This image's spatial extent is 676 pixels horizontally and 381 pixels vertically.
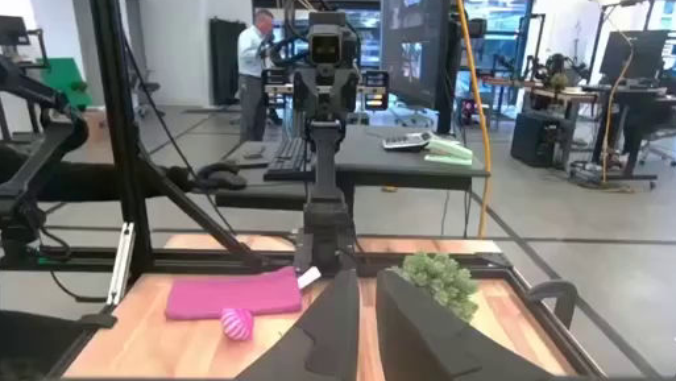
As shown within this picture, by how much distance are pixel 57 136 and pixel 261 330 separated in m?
0.55

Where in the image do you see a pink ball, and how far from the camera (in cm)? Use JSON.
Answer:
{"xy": [236, 322], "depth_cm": 63.4}

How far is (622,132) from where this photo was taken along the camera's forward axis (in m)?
4.32

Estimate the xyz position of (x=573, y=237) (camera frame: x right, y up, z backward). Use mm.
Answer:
(1688, -341, -3044)

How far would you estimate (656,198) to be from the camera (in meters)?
3.88

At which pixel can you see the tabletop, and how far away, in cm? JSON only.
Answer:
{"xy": [197, 347], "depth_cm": 62.6}

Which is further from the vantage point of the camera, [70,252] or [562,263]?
[562,263]

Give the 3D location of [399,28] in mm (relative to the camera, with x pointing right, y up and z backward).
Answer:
(180, 470, -1260)

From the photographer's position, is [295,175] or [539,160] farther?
[539,160]

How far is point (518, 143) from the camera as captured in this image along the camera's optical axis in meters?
4.93

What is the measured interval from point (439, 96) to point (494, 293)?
51.1 cm

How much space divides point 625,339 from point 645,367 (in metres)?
0.18

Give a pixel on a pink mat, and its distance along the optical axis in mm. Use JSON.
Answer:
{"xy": [233, 293], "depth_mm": 751}

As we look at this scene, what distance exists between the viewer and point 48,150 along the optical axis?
0.80m

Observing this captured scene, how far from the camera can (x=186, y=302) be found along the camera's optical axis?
72.1cm

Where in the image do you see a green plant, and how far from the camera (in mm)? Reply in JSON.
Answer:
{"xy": [442, 281], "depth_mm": 594}

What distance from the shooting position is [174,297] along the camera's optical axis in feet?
2.41

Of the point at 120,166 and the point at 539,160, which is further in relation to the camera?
the point at 539,160

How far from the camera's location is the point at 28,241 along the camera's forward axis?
82.1 cm

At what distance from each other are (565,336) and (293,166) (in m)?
0.81

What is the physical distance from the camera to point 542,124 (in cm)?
460.3
